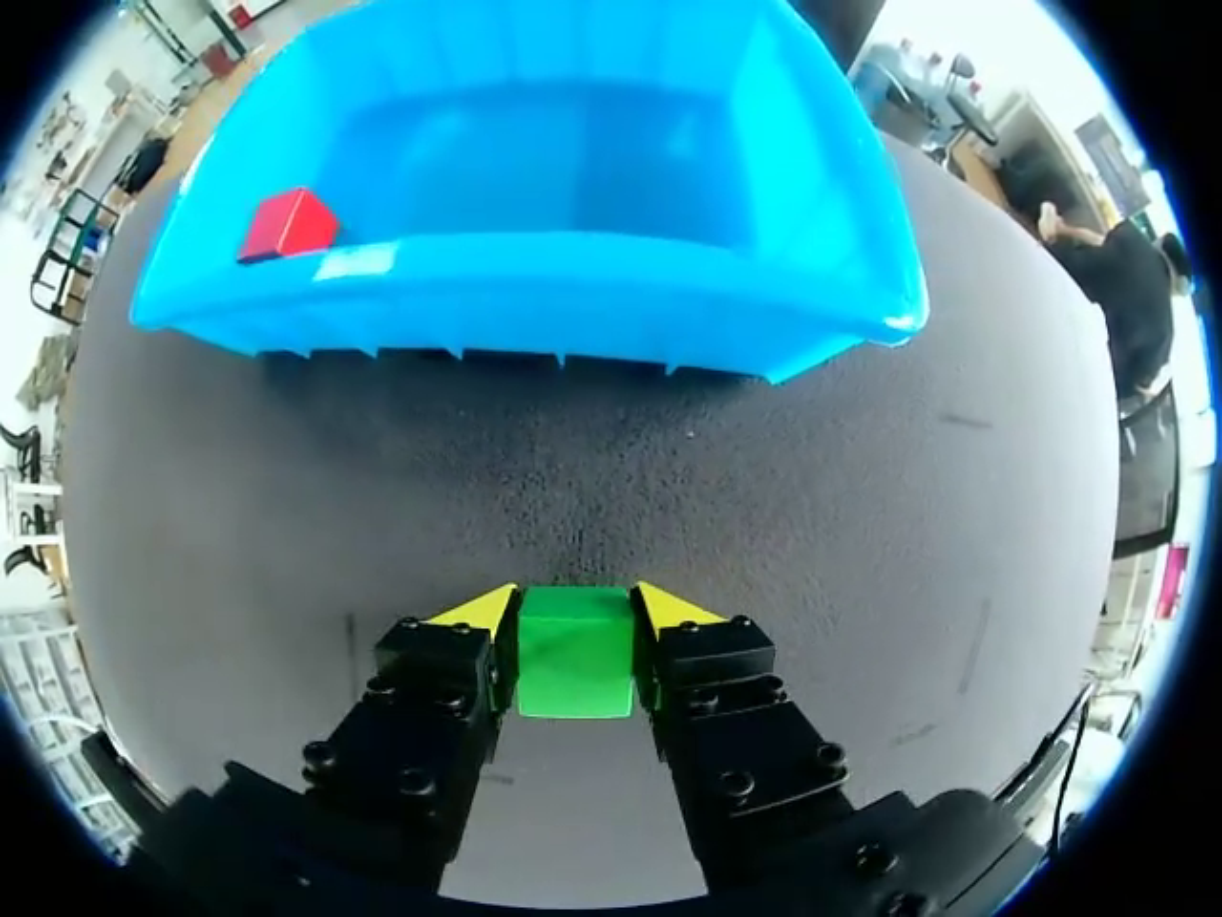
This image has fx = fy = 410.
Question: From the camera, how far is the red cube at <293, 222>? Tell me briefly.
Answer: Somewhere near 10 centimetres.

